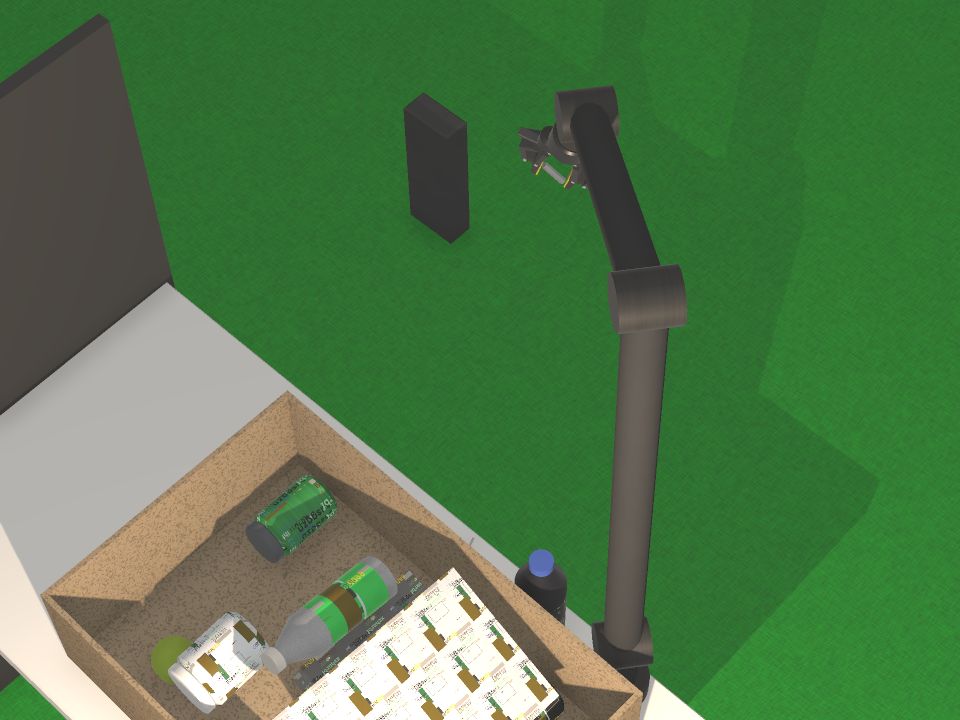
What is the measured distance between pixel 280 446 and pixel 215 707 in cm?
34.7

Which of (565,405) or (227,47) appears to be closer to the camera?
(565,405)

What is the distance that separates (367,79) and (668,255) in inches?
28.36

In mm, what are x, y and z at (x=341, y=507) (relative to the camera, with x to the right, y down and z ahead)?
(-183, 195, 2524)

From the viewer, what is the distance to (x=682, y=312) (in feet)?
5.762

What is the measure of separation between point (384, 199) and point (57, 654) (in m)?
1.420

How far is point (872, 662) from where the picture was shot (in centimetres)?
307.2

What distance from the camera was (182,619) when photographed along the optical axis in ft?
7.993

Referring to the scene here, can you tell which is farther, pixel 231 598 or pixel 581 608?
pixel 581 608

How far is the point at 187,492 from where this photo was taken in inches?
93.61

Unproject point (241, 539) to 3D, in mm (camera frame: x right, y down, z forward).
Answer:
(-312, 235, 2500)

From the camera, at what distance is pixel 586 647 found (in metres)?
2.225

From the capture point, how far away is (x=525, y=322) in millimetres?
3451

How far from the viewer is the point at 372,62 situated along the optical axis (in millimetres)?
3807

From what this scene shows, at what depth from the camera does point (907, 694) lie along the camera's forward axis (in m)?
3.041

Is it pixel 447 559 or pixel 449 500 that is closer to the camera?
pixel 447 559

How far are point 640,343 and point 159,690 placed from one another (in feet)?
2.986
